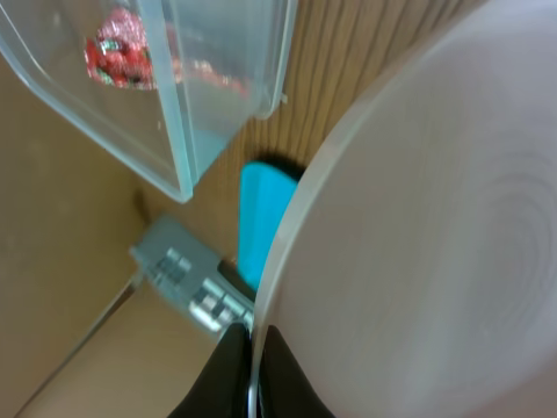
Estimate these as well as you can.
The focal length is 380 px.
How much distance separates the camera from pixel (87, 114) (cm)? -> 27.8 cm
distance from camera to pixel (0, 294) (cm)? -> 58.2 cm
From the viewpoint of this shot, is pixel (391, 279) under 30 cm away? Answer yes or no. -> Yes
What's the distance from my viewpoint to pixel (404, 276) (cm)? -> 12.3 cm
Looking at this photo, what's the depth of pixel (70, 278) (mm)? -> 753 mm
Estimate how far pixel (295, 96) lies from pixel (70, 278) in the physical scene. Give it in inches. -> 27.3 in
